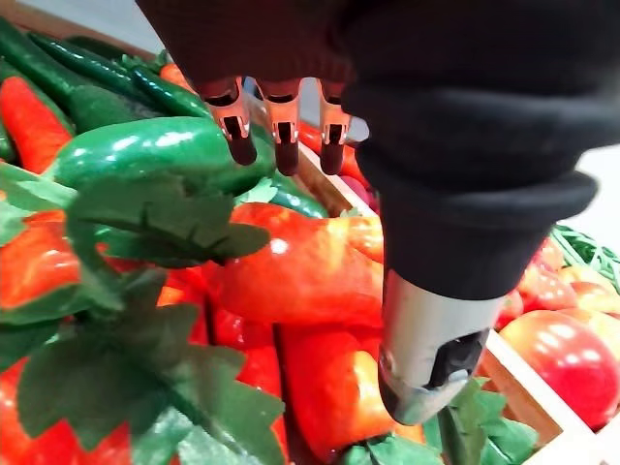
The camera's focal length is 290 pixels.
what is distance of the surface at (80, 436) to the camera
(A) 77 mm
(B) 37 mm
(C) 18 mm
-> A
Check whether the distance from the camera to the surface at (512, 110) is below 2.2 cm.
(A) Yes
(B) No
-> B
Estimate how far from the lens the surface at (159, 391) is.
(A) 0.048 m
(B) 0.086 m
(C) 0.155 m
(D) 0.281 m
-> B
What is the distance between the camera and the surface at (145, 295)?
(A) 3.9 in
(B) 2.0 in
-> A
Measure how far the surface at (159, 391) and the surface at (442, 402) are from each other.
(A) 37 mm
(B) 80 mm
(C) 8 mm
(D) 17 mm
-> B
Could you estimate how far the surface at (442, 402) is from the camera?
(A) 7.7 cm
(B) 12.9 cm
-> A
